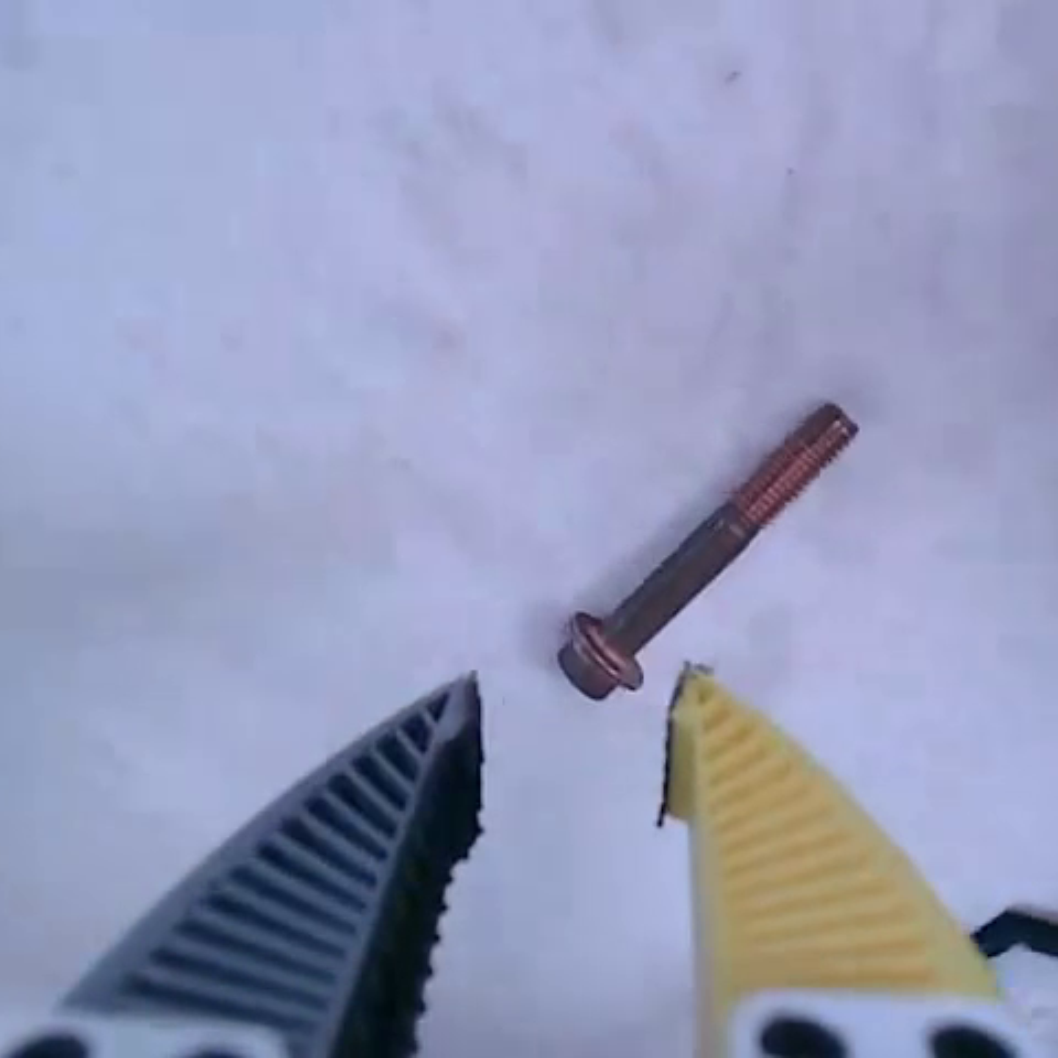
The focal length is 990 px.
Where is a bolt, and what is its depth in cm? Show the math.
Location: (704, 552)
Opposite edges: (574, 687), (816, 409)
Size in the image = √((816 - 574)² + (687 - 409)²) = 369 px
Real size ≈ 7.7 cm
Distance = focal length × real size / size in the image = 990 × 7.7 / 369 = 20.7 cm
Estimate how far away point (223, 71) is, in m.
0.166
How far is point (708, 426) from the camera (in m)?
0.194
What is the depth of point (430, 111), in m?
0.169
